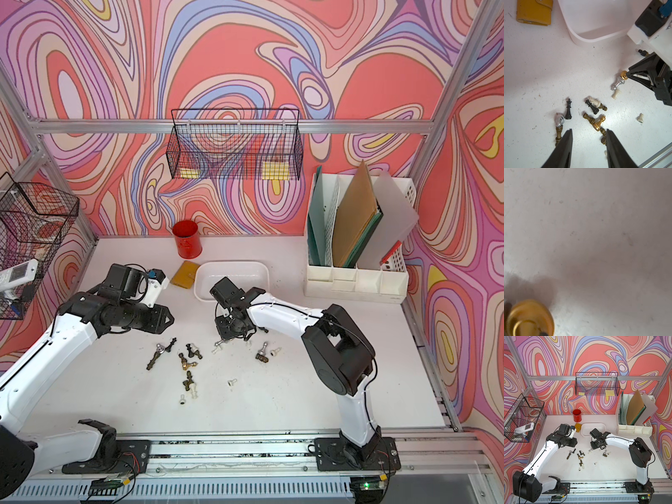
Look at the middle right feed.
How much distance separates the camera from pixel (547, 228)?
Options: 5.8 cm | 27.6 cm | 12.6 cm
12.6 cm

distance from camera to the gold pawn at (527, 322)?
Options: 10.9 cm | 15.5 cm
10.9 cm

Guess how far pixel (618, 189) is from the lens.
Options: 43.8 cm | 23.5 cm | 12.6 cm
12.6 cm

What is the depth value of pixel (586, 199)?
Options: 27.4 cm | 5.7 cm | 12.5 cm
12.5 cm

